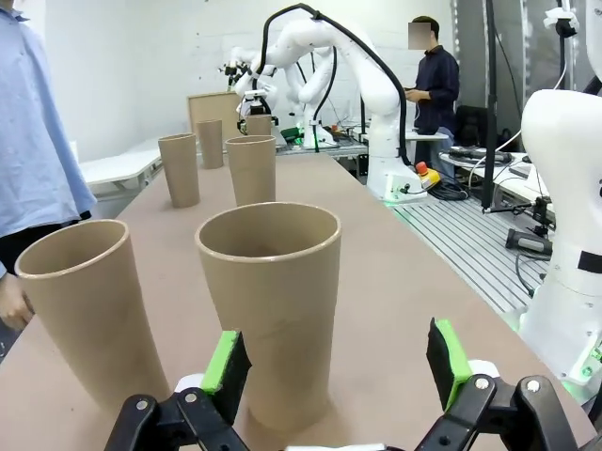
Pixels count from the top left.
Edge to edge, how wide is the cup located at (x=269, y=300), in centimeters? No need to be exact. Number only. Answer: 7
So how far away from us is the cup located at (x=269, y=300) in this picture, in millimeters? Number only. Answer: 171
